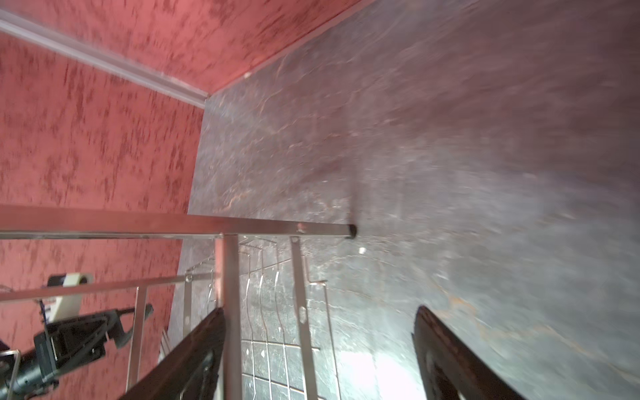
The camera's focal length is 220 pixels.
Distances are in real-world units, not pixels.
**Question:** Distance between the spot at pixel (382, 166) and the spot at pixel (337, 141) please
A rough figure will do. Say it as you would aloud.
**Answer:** seventy-seven millimetres

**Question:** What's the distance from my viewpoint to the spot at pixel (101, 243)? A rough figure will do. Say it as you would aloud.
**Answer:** six hundred thirty millimetres

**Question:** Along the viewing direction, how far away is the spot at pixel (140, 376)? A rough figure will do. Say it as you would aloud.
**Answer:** seven hundred seventeen millimetres

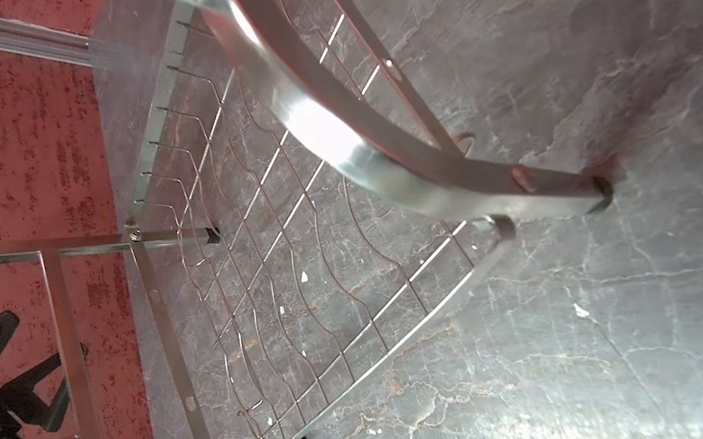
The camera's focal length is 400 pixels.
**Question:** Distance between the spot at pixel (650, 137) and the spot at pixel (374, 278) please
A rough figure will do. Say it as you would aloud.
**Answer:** one hundred seventy-six millimetres

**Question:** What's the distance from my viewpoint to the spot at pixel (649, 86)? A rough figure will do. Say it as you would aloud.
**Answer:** one hundred sixty millimetres

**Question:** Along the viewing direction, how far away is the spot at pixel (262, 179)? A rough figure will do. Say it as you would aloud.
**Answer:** three hundred eighty-three millimetres

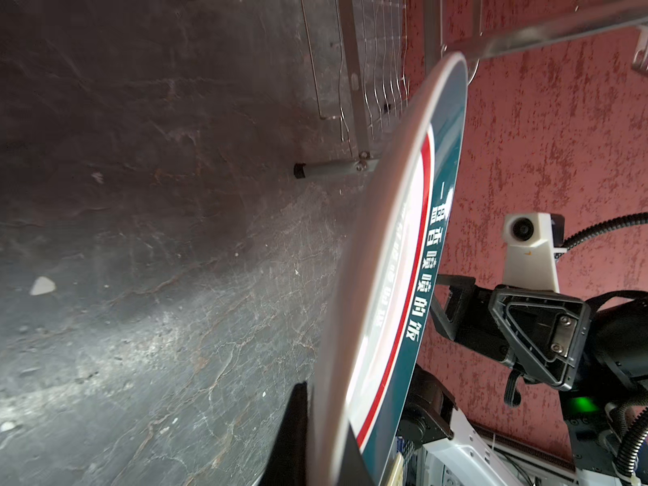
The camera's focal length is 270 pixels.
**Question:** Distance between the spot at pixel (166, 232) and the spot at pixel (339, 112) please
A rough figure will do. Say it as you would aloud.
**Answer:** two hundred eighty-five millimetres

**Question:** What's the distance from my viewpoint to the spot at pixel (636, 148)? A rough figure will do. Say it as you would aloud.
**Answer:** four hundred eighty-nine millimetres

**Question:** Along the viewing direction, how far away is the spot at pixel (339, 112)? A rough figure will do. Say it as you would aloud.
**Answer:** three hundred eighty millimetres

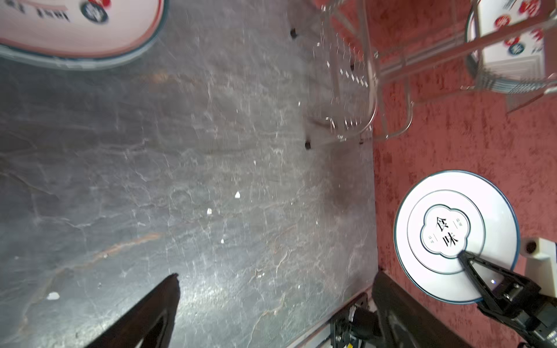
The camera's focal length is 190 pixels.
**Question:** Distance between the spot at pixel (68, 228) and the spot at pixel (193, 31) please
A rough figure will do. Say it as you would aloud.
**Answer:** two hundred fifty-one millimetres

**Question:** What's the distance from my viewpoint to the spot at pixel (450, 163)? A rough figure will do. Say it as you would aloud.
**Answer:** six hundred forty-one millimetres

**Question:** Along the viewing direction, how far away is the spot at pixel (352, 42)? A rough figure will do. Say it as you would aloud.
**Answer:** six hundred sixty-one millimetres

